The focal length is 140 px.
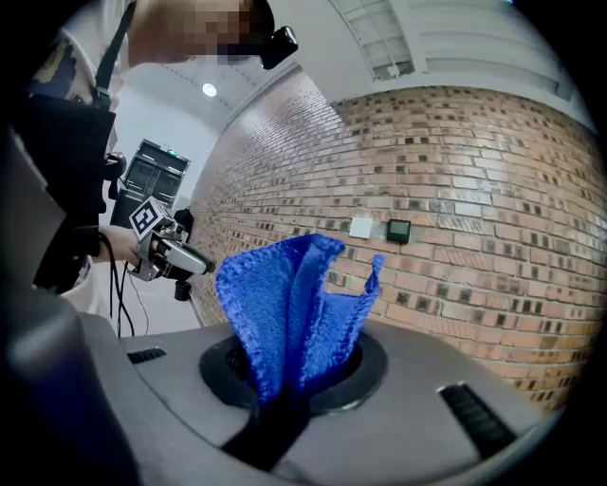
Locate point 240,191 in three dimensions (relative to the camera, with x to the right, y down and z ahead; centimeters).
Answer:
(-66.5, -51.2, 140.6)

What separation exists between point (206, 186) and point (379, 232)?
128.73 inches

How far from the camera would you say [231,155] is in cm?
201.5

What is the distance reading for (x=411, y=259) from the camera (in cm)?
45.6

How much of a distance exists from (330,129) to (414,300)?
1088 millimetres

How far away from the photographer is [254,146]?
1.522 metres

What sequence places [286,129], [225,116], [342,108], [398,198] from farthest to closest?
[225,116] → [286,129] → [342,108] → [398,198]

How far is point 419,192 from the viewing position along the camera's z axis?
0.475 metres

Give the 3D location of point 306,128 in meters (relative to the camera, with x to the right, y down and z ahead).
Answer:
(0.030, -0.901, 0.993)

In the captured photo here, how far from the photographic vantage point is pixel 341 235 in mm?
649

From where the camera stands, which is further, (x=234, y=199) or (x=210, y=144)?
(x=210, y=144)

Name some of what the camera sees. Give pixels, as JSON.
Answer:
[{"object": "blue cloth", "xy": [284, 294]}]

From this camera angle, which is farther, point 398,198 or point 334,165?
point 334,165

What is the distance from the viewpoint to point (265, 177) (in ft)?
3.828

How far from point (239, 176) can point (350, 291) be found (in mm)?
1676

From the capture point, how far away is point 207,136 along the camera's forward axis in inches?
132.15

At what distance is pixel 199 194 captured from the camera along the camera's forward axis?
2.838 m

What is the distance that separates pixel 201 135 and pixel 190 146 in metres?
0.500
